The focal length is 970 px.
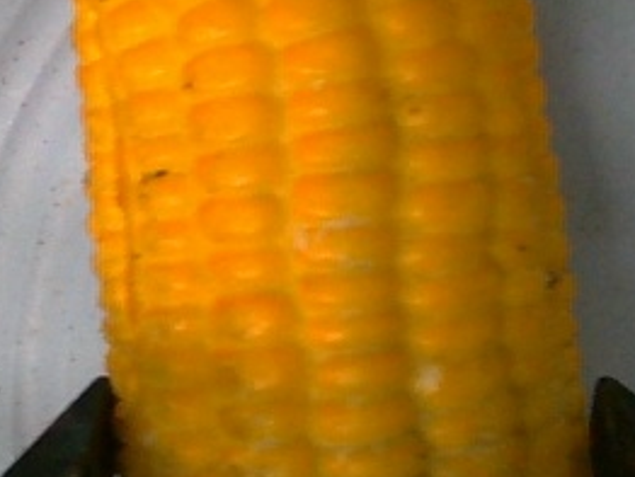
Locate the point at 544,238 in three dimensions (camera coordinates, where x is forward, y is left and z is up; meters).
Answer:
(0.086, -0.020, 0.000)

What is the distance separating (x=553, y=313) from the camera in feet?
0.282

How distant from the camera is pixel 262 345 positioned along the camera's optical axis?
0.080 metres

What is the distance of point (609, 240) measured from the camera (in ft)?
0.396

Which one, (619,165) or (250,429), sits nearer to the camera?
(250,429)

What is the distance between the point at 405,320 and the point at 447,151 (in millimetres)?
14

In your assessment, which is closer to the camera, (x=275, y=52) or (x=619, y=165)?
(x=275, y=52)

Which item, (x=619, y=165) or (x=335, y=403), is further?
(x=619, y=165)

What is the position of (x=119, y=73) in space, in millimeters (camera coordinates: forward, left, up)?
(86, 18, 15)

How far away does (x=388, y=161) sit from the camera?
3.10 inches

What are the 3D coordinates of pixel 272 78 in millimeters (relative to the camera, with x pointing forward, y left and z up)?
(80, 4, 13)

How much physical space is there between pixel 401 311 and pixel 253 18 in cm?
2.7

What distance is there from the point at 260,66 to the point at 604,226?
59 millimetres

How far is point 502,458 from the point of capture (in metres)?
0.081

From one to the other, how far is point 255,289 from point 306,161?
11 mm

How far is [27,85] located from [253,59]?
55mm

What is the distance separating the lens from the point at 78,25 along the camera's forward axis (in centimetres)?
9.3

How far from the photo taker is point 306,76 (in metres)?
0.079

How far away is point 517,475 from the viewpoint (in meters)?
0.082

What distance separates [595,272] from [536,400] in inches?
1.66

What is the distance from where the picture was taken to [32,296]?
0.129 metres
